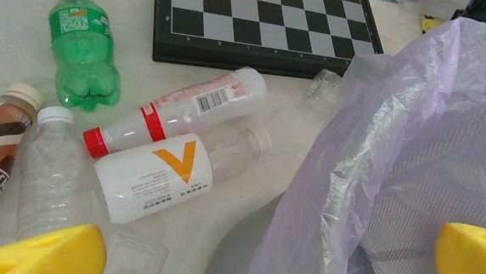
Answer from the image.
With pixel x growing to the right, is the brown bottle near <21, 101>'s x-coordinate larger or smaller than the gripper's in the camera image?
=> smaller
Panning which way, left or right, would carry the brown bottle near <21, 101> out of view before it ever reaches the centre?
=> right
